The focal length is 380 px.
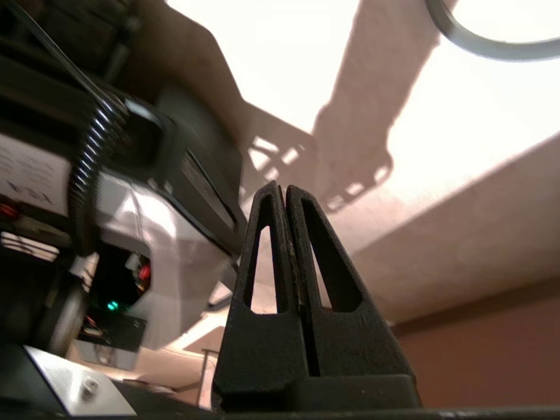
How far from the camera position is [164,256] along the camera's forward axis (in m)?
0.374

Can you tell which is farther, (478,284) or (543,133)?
(478,284)

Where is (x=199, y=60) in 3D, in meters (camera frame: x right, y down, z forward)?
(-0.106, -0.193, 0.480)

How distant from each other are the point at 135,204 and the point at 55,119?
87 millimetres

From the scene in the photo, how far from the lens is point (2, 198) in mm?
319

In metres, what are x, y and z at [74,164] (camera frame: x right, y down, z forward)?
(-0.145, -0.032, 0.256)

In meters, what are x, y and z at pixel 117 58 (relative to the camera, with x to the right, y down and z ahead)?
(-0.158, -0.146, 0.353)

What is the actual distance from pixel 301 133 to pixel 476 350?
735mm

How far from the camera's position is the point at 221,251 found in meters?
0.395

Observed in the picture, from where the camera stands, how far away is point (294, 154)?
2.014ft

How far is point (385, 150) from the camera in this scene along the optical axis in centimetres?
58.6

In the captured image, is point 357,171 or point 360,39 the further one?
point 357,171

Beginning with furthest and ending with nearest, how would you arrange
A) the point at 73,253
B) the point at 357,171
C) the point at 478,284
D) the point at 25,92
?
the point at 478,284 > the point at 357,171 > the point at 73,253 > the point at 25,92

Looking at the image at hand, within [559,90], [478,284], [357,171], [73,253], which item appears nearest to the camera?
[73,253]

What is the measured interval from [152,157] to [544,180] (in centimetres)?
58.9

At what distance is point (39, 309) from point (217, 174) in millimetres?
203

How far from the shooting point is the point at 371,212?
0.729 meters

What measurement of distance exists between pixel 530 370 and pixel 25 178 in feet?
3.217

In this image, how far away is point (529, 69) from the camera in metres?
0.449

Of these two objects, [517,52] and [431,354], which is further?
[431,354]

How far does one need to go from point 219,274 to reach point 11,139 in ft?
0.814

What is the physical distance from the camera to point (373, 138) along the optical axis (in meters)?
0.567

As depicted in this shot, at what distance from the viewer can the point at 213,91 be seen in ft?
1.707
